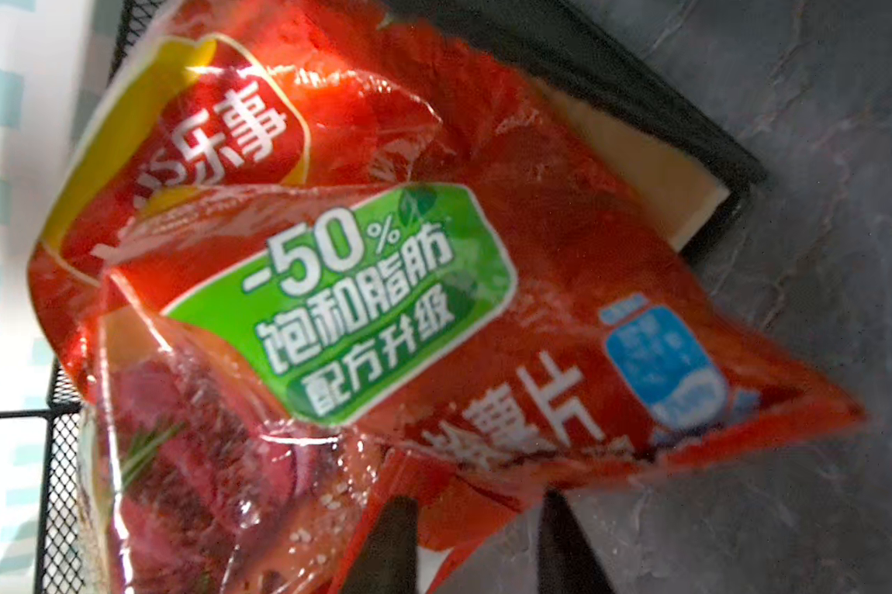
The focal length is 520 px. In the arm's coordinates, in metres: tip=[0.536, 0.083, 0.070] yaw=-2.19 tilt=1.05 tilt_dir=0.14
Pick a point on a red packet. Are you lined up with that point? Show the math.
Red packet: at (392, 288)
Where the gripper would land if lowered vertically: (636, 485)
Gap right in the image ≈ 0.003 m
Gap up in the image ≈ 0.040 m
Image right, in the arm's axes = (cos(yaw), sin(yaw)) = (cos(-2.19), sin(-2.19)) = (-0.580, -0.814)
Image up, in the arm's axes = (-sin(yaw), cos(yaw)) = (0.814, -0.580)
Move = gap right × image right + gap up × image up = 0.003 × (-0.580, -0.814) + 0.040 × (0.814, -0.580) = (0.031, -0.026) m
New position = tip + move = (0.536, 0.083) + (0.031, -0.026) = (0.567, 0.057) m
Distance to move = √(0.031² + (-0.026)²) = 0.040 m
Lined up (within 0.02 m)? 0.040 ≥ 0.02, so no
